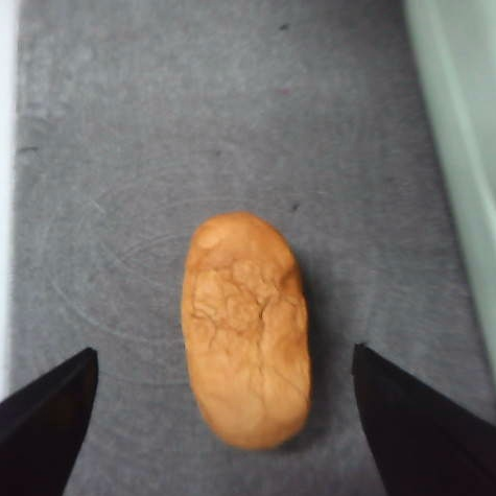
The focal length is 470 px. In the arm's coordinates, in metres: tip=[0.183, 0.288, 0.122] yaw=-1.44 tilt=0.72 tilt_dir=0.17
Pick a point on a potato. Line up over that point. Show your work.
Potato: pixel (242, 300)
Where the gripper would land: (230, 379)
Gap right in the picture ≈ 0.005 m
Gap up in the picture ≈ 0.030 m
Picture right, in the arm's axes = (cos(yaw), sin(yaw)) = (cos(-1.44), sin(-1.44)) = (0.130, -0.991)
Picture up, in the arm's axes = (-sin(yaw), cos(yaw)) = (0.991, 0.130)
Move = gap right * picture right + gap up * picture up = 0.005 * (0.130, -0.991) + 0.030 * (0.991, 0.130) = (0.030, -0.001) m
Goal = tip + move = (0.183, 0.288) + (0.030, -0.001) = (0.213, 0.287) m
Length of the move = sqrt(0.030^2 + (-0.001)^2) = 0.030 m
Already lined up (within 0.02 m)? 0.030 >= 0.02, so no
